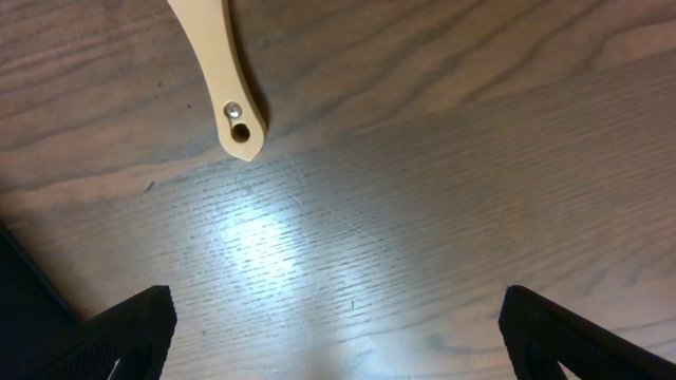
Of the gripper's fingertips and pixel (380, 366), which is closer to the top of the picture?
the gripper's fingertips

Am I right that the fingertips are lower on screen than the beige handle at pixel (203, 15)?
yes

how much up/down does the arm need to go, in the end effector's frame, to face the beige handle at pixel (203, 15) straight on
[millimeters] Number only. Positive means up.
79

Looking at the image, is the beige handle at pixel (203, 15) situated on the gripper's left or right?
left

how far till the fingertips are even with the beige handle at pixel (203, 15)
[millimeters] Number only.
110

